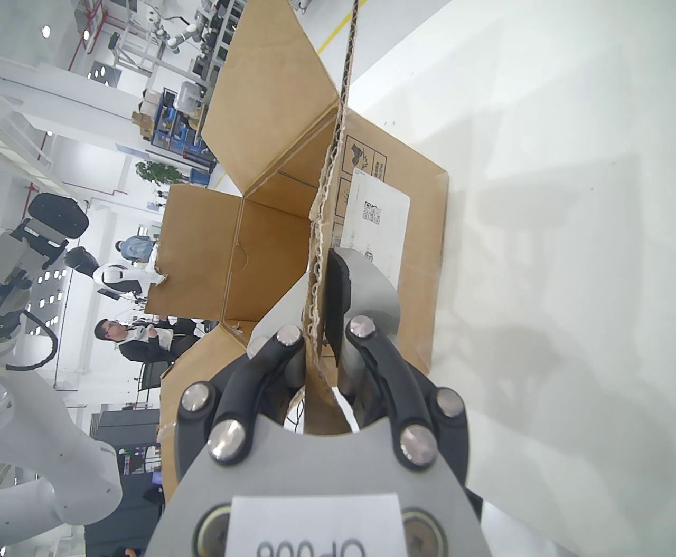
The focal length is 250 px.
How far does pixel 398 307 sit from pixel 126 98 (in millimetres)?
6271

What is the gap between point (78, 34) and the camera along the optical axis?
409.3cm

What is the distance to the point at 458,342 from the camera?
0.251 metres

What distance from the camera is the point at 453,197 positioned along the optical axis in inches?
11.02

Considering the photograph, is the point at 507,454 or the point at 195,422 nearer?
the point at 195,422

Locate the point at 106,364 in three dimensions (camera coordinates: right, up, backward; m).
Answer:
(-4.406, -1.916, -4.994)

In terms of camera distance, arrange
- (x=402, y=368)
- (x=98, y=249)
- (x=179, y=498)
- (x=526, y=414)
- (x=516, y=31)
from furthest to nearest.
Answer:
(x=98, y=249), (x=516, y=31), (x=526, y=414), (x=402, y=368), (x=179, y=498)

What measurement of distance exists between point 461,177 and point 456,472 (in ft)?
0.961

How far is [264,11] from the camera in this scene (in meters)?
0.159

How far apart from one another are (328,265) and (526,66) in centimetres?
29.6

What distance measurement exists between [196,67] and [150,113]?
1.168m

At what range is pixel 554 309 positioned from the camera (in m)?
0.187

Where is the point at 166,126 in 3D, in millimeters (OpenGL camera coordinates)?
(-2935, 2660, -4599)

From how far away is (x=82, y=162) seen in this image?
478.0 centimetres

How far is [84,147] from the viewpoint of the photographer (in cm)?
472.0

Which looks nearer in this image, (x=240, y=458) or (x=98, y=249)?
(x=240, y=458)

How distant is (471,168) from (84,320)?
22.403 ft

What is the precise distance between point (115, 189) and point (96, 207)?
51.8 centimetres

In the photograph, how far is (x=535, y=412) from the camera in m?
0.186

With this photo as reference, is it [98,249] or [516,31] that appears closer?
[516,31]

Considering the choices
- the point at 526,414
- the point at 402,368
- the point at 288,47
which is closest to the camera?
the point at 402,368

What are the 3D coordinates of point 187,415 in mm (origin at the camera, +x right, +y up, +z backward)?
(-34, -36, -62)

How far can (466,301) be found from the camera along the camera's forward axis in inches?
9.86
